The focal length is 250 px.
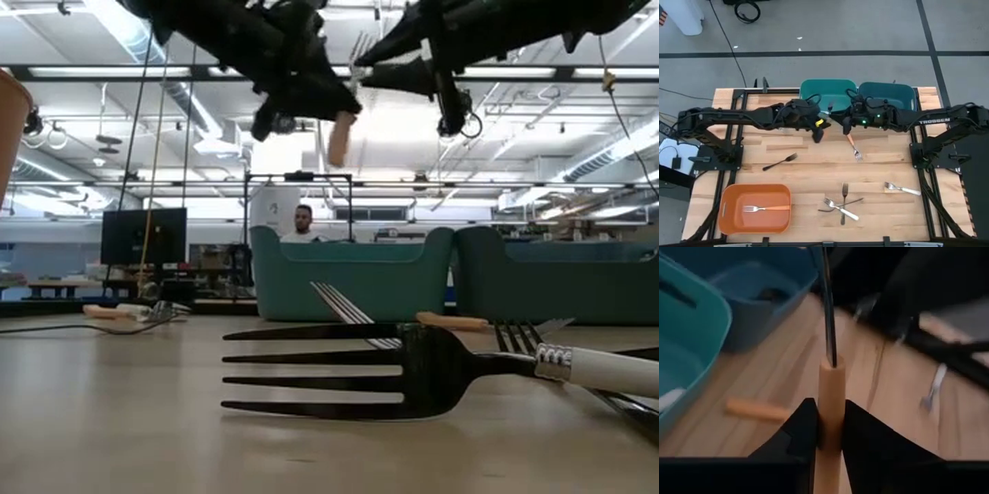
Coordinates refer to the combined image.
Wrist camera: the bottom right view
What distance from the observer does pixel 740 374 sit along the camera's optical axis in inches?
13.96

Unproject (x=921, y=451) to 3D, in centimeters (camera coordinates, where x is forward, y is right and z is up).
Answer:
(6.3, 2.5, -2.1)

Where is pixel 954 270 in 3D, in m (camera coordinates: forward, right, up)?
(0.084, 0.044, 0.034)

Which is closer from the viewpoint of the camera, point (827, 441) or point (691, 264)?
point (827, 441)

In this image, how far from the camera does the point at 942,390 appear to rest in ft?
1.69

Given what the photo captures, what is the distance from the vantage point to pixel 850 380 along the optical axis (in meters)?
0.43

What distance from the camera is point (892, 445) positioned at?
0.217 ft

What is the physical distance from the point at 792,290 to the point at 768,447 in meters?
0.49

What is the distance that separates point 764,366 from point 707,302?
134 mm

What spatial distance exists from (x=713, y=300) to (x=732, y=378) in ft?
0.39

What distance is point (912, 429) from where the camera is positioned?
0.42m

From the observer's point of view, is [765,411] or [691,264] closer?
[765,411]

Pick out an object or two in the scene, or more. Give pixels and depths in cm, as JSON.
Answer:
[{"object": "fork", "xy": [831, 394], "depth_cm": 9.0}]

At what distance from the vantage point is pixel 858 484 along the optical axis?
7.9 cm

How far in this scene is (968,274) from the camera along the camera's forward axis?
8.9cm

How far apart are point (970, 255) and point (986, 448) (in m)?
0.49

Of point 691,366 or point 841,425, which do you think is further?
point 691,366

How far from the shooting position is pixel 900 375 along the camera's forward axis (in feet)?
1.61
